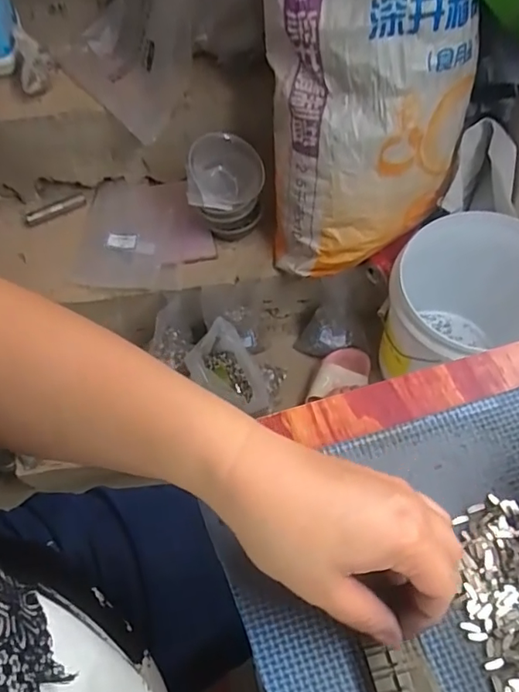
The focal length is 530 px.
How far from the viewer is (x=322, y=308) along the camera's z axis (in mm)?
1097

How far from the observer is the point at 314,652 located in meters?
0.264

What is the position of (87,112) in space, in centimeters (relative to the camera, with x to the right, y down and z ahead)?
(-29.9, -39.3, 98.5)

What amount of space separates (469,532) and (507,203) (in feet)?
2.878

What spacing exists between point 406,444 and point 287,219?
701mm

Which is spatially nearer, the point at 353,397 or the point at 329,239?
the point at 353,397

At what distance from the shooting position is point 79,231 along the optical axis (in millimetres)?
1106

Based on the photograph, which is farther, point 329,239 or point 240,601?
point 329,239

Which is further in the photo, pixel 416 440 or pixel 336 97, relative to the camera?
pixel 336 97

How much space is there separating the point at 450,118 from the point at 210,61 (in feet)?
1.422

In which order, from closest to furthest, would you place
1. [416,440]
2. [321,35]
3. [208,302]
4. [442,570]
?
[442,570] < [416,440] < [321,35] < [208,302]

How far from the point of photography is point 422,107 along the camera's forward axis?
81.5 centimetres

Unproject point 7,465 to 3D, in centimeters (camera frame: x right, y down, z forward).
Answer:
(-53.0, 25.5, 108.3)

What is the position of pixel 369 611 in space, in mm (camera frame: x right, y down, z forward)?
(51, 124, 235)

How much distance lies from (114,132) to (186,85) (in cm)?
15.1

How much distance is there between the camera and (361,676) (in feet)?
0.851

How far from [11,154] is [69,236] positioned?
6.97 inches

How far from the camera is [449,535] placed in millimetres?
251

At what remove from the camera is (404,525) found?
22.1cm

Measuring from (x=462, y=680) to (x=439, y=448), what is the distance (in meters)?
0.129

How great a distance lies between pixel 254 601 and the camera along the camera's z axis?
27.7 centimetres

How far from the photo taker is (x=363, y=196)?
877 millimetres

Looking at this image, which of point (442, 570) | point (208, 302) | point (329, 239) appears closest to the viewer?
point (442, 570)
